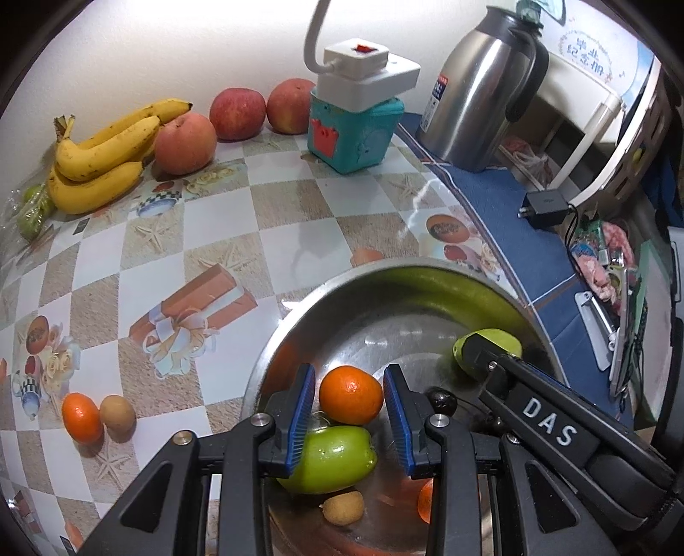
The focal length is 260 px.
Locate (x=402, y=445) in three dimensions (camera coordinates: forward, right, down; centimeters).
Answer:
(7.3, 1.8, 4.5)

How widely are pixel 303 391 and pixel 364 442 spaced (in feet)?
0.18

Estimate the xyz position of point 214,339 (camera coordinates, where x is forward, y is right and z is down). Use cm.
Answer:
(16.1, -9.0, 2.6)

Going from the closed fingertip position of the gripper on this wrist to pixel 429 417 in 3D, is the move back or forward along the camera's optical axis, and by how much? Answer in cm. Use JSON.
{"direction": "back", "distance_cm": 5.5}

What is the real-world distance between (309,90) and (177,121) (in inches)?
6.43

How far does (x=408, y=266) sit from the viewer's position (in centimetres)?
17.6

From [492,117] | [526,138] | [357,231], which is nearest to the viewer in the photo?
[357,231]

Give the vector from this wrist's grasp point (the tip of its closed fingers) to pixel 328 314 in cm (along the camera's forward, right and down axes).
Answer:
(3.0, -1.1, -2.7)

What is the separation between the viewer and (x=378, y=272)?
0.17 meters

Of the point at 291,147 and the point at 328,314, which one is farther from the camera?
the point at 291,147

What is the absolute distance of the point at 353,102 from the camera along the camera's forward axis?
0.557 ft

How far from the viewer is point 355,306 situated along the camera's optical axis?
17.3cm

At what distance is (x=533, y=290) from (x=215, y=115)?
0.42 m

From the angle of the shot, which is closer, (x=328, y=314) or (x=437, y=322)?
(x=328, y=314)

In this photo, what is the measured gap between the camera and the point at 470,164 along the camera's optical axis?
0.32m

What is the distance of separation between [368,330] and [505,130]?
1.175 ft

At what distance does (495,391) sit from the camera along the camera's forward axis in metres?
0.08

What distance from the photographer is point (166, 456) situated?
0.05m

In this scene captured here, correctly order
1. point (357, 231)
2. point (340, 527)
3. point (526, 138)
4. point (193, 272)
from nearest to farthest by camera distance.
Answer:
1. point (340, 527)
2. point (193, 272)
3. point (357, 231)
4. point (526, 138)

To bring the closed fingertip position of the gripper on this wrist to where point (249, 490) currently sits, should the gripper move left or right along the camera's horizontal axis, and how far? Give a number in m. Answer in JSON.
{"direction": "left", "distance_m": 0.022}

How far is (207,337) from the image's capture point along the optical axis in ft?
0.53

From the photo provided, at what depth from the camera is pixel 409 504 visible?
13.3 cm

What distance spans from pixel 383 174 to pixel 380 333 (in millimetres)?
191

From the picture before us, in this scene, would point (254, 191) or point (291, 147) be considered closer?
point (254, 191)

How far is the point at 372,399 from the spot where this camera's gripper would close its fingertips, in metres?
0.02

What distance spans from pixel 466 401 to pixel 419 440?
129 mm

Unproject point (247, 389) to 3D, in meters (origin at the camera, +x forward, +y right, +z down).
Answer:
(0.123, -0.051, 0.046)
